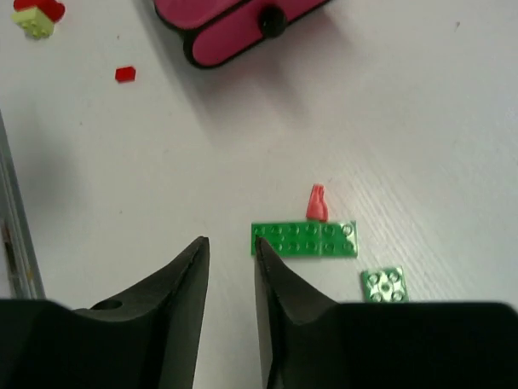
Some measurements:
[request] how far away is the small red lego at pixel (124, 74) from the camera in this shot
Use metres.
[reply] 0.427 m
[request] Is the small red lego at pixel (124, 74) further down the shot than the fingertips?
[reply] no
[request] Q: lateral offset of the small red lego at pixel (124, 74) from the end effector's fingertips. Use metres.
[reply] left 0.152 m
